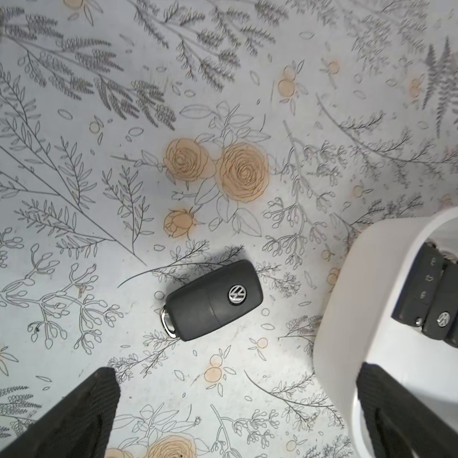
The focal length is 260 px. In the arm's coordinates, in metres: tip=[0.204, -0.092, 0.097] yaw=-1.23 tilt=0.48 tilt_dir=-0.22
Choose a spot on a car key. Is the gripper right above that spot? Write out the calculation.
Car key: at (222, 294)
Where the gripper would land: (203, 305)
Gap right in the picture ≈ 0.014 m
Gap up in the picture ≈ 0.006 m
Picture right, in the arm's axes = (cos(yaw), sin(yaw)) = (cos(-1.23), sin(-1.23)) = (0.334, -0.942)
Picture up, in the arm's axes = (-sin(yaw), cos(yaw)) = (0.942, 0.334)
Move = gap right * picture right + gap up * picture up = 0.014 * (0.334, -0.942) + 0.006 * (0.942, 0.334) = (0.010, -0.011) m
Target = tip + move = (0.204, -0.092) + (0.010, -0.011) = (0.214, -0.103) m
Length of the move = sqrt(0.010^2 + (-0.011)^2) = 0.015 m
Lined up (within 0.02 m)? 0.015 < 0.02, so yes
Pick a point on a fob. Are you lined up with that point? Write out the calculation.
Fob: at (451, 287)
Where the gripper would land: (203, 305)
Gap right in the picture ≈ 0.211 m
Gap up in the picture ≈ -0.005 m (measured parallel to the ground, though from here the point appears above the landing spot)
Picture right, in the arm's axes = (cos(yaw), sin(yaw)) = (cos(-1.23), sin(-1.23)) = (0.334, -0.942)
Picture up, in the arm's axes = (-sin(yaw), cos(yaw)) = (0.942, 0.334)
Move = gap right * picture right + gap up * picture up = 0.211 * (0.334, -0.942) + (-0.005) * (0.942, 0.334) = (0.066, -0.200) m
Target = tip + move = (0.204, -0.092) + (0.066, -0.200) = (0.270, -0.292) m
Length of the move = sqrt(0.066^2 + (-0.200)^2) = 0.211 m
Lined up (within 0.02 m)? 0.211 >= 0.02, so no
